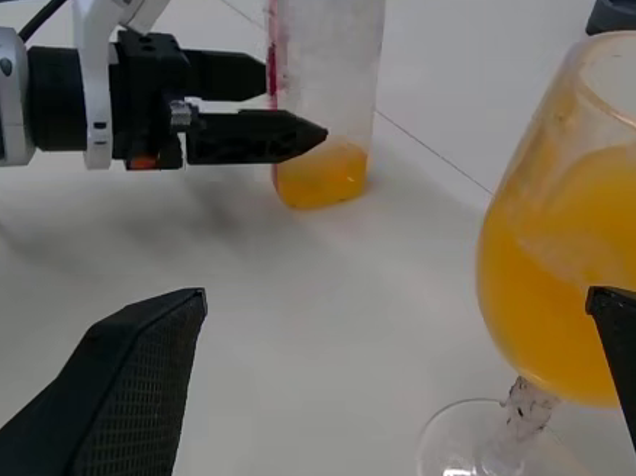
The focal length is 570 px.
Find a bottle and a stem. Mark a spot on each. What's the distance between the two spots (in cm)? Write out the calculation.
Bottle: at (325, 18), depth ≈ 27.5 cm
Stem: at (529, 407), depth ≈ 20.4 cm
Gap in the image plane ≈ 18.5 cm
Depth gap = 27.5 - 20.4 = 7.1 cm
Straight-line distance = √(gap in the image plane² + depth gap²) = √(18.5² + 7.1²) = 19.8 cm
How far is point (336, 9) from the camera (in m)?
0.273
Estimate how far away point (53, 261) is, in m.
0.301
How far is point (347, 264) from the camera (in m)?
0.316
